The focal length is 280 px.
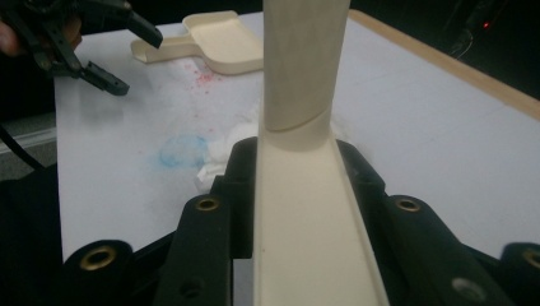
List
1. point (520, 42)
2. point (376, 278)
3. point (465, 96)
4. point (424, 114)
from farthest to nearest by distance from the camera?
point (520, 42) → point (465, 96) → point (424, 114) → point (376, 278)

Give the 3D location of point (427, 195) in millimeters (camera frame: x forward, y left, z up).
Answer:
(241, -139, -37)

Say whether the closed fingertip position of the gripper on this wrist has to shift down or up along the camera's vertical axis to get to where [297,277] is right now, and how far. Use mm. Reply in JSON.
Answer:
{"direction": "down", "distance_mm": 20}

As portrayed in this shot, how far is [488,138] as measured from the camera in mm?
303

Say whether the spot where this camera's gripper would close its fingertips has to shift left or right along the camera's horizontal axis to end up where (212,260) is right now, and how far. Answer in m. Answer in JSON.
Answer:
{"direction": "left", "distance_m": 0.020}

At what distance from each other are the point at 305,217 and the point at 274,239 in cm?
1.0

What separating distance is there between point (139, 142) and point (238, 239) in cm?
22.6

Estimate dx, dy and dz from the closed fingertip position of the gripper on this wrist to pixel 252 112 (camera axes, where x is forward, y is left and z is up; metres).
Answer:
(0.196, 0.027, 0.054)

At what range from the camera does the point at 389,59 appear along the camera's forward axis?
0.418 meters

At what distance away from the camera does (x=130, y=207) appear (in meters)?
0.217

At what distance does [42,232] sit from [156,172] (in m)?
0.127

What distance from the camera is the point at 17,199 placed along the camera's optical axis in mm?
282

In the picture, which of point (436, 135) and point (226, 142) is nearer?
point (226, 142)

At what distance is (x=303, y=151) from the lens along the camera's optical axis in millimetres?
92

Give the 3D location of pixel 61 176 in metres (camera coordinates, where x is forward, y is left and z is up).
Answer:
(0.234, 0.177, -0.019)

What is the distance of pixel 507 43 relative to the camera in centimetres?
140.9

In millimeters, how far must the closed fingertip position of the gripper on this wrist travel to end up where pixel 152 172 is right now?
171

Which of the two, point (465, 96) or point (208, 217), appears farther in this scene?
point (465, 96)

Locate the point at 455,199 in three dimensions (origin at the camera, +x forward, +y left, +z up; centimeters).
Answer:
(24.0, -16.3, -4.0)

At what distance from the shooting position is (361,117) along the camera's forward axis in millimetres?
313

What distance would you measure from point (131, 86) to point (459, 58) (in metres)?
1.807

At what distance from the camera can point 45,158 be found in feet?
3.585

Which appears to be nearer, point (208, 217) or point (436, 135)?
point (208, 217)

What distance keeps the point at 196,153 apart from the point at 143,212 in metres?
0.071

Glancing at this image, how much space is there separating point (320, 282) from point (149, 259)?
41mm

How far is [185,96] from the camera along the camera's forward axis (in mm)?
322

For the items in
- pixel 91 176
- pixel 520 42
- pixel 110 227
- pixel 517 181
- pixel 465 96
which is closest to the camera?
pixel 110 227
